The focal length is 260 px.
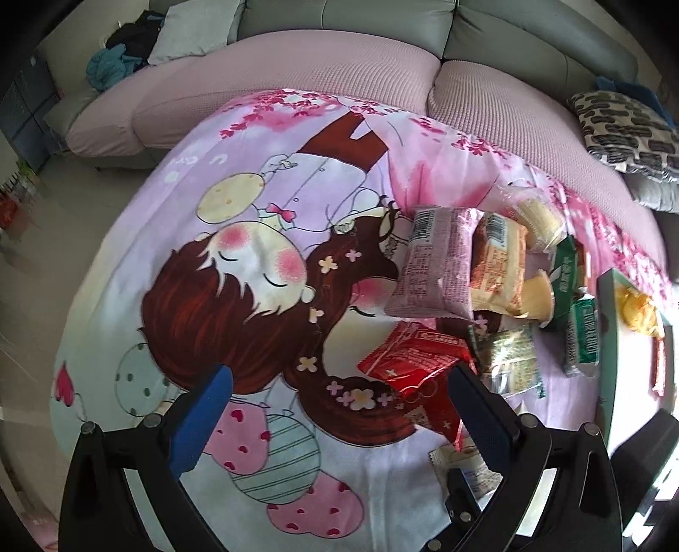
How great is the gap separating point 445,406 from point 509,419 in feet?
0.216

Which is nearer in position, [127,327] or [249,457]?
[249,457]

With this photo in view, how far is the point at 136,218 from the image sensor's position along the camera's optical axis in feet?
0.684

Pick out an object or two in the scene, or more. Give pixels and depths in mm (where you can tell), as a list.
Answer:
- patterned cushion [624,128]
- red packet [420,365]: 127 mm
- pink packet [437,272]: 158 mm

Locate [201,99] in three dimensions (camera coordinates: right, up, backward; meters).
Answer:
(-0.290, 0.407, -0.381)

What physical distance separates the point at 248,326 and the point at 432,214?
16.0cm

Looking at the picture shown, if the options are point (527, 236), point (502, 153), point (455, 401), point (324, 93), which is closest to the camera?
point (455, 401)

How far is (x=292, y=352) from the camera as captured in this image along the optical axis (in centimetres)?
17.5

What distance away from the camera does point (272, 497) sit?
13.5cm

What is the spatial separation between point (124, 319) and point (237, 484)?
0.164 meters

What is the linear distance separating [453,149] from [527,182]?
109 millimetres

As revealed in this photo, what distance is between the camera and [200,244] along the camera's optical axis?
7.71 inches

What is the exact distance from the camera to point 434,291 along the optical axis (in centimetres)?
15.7

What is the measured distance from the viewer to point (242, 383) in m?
0.164

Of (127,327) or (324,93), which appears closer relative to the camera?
(127,327)

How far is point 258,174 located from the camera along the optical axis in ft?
0.731

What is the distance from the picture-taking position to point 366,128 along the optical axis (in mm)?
260

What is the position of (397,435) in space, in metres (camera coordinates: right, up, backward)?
(0.040, -0.097, -0.154)
